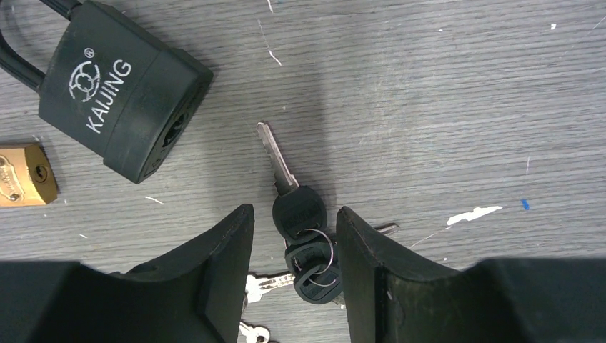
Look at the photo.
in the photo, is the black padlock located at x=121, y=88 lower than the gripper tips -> no
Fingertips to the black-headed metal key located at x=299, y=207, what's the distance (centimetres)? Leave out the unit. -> 0.5
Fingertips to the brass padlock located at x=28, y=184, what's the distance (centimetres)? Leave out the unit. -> 12.6
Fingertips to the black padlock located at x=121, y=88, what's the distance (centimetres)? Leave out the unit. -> 8.8
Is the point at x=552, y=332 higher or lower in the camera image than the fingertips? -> lower
